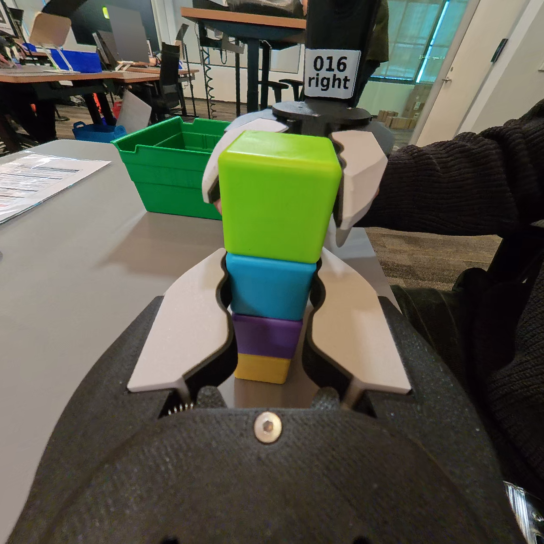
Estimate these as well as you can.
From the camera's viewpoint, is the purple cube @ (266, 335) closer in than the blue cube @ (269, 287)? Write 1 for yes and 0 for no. 0
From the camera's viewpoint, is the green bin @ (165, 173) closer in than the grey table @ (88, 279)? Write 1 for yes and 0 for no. 0
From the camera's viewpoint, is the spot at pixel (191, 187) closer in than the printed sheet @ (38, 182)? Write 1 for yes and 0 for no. 1
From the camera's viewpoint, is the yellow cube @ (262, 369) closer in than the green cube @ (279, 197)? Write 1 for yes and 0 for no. 0
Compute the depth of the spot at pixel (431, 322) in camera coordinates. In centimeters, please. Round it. 31 centimeters
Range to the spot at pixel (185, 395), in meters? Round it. 0.06 meters
